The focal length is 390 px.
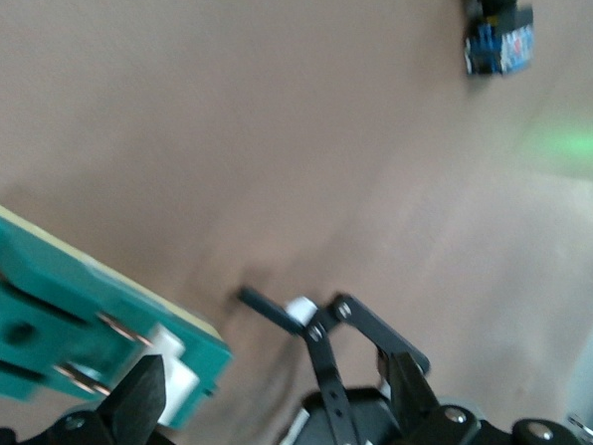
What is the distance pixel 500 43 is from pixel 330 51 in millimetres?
123

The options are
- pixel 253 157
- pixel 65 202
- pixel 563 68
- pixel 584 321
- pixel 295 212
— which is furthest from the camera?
pixel 584 321

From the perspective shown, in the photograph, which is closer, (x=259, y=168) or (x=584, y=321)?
(x=259, y=168)

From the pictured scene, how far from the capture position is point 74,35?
0.152 m

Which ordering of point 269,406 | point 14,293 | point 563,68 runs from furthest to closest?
1. point 563,68
2. point 269,406
3. point 14,293

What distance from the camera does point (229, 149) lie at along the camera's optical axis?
197 millimetres

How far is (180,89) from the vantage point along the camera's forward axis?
0.583 feet

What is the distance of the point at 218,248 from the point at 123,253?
4.6cm

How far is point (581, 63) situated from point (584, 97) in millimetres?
36

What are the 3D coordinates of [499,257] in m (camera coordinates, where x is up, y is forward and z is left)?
(-0.033, 0.358, -0.192)

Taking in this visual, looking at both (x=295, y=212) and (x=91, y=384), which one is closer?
(x=91, y=384)

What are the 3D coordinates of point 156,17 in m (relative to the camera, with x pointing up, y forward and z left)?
(0.089, 0.166, 0.061)

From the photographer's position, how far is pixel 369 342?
0.288 metres

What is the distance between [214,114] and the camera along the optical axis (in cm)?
18.9

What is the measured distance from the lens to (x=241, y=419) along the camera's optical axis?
0.793 feet

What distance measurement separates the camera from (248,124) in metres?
0.199

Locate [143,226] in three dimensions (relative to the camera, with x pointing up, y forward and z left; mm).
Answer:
(-2, 183, 72)

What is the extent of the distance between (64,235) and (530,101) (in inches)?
14.24

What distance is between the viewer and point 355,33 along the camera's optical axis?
220 mm

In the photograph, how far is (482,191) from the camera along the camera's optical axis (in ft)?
1.048

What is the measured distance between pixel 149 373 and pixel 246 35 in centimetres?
15.6

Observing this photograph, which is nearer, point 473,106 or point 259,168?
point 259,168

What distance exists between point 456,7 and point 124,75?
219mm
